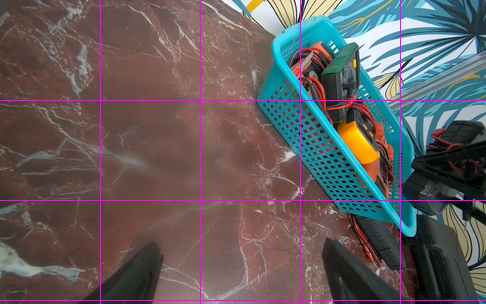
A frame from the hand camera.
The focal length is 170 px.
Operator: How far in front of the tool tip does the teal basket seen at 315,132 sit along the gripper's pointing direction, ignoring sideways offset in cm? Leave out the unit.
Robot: 18.5
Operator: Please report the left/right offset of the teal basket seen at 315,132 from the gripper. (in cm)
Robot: right: 11.3
